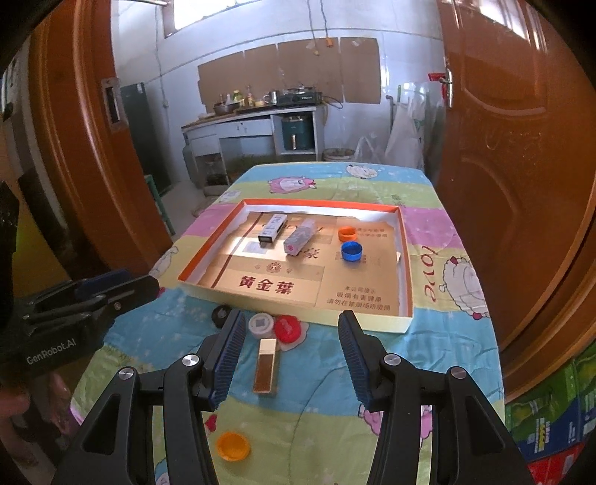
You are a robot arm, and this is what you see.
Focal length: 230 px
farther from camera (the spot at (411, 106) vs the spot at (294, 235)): spot at (411, 106)
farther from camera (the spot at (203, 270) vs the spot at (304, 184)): spot at (304, 184)
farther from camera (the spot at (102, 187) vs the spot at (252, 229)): spot at (252, 229)
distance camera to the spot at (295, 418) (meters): 0.18
